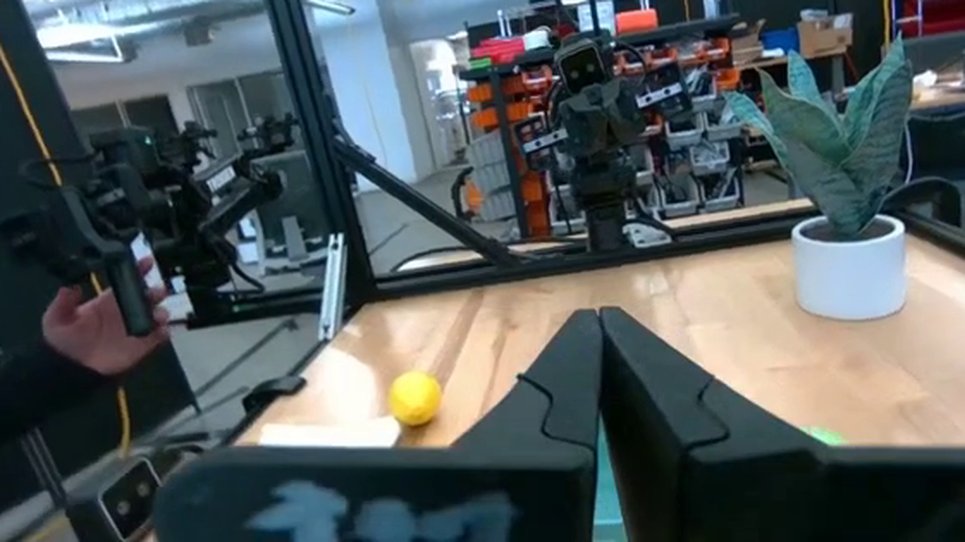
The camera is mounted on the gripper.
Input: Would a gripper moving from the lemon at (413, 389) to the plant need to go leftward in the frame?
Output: No
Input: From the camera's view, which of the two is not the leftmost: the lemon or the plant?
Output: The plant
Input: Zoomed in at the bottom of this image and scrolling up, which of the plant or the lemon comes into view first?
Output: The lemon
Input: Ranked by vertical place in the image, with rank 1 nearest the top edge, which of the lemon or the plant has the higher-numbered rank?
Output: The lemon
